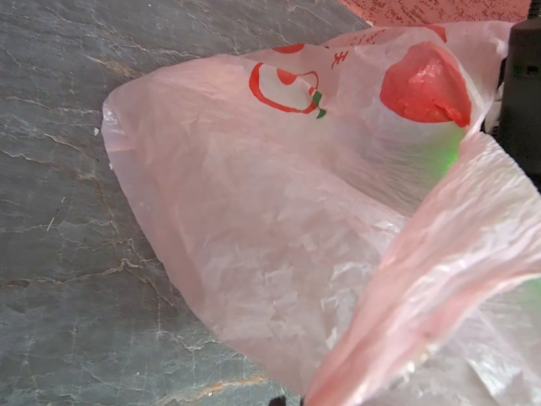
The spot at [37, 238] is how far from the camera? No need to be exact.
The camera is 22 cm from the spot at [37, 238].
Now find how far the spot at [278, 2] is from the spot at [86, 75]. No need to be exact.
roughly 27 cm
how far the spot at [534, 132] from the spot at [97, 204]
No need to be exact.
Roughly 27 cm in a straight line.
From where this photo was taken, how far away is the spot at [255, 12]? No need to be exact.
42 cm from the camera.
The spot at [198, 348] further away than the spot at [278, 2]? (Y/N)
N
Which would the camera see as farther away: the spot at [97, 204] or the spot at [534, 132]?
The spot at [97, 204], I'd say.
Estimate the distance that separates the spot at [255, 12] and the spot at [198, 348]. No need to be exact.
Approximately 37 cm.
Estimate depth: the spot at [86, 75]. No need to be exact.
Somewhere near 29 cm.
